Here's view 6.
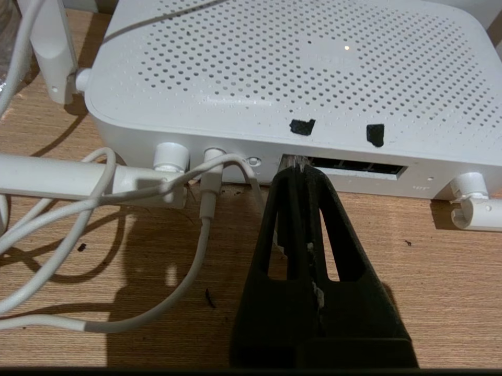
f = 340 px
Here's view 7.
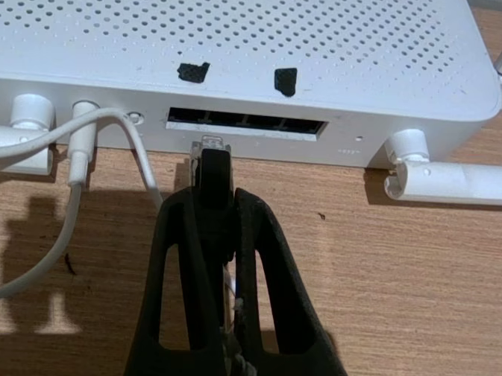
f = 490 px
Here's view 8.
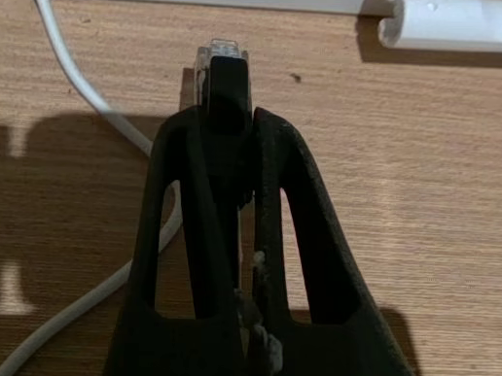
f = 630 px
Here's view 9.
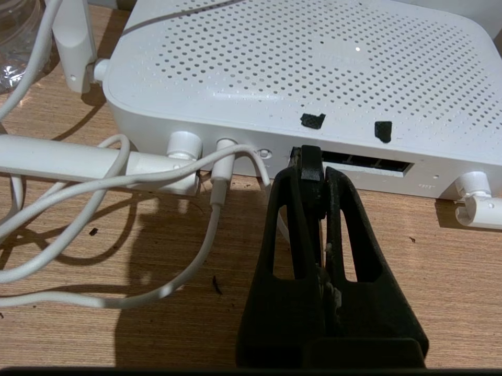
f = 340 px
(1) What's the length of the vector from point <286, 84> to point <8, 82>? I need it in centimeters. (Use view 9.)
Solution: around 13.6 centimeters
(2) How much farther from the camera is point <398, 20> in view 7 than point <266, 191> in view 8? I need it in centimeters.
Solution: 9.6 centimeters
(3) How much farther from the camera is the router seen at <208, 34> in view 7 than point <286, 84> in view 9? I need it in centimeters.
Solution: 2.4 centimeters
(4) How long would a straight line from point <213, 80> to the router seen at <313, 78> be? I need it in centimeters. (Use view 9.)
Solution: around 4.6 centimeters
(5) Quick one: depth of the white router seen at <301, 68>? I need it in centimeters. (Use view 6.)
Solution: around 15.9 centimeters
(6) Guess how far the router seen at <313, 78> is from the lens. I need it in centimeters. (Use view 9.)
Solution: around 16.0 centimeters
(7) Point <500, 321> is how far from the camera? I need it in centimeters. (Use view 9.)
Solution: around 13.8 centimeters
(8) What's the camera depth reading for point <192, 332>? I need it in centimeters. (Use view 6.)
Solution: around 13.1 centimeters
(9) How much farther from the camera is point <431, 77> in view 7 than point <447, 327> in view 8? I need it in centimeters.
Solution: 4.1 centimeters
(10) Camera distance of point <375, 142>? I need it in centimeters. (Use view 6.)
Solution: around 14.2 centimeters
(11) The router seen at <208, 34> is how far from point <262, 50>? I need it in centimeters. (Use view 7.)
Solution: around 2.0 centimeters
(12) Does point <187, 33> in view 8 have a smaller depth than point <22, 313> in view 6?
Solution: no
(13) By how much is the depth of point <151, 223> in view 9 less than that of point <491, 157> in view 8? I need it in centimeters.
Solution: 2.6 centimeters
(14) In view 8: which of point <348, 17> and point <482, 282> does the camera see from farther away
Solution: point <348, 17>
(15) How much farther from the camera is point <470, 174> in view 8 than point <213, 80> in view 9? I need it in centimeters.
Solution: 2.5 centimeters
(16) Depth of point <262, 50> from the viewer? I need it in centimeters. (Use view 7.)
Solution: around 18.2 centimeters
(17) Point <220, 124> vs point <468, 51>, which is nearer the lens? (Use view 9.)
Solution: point <220, 124>
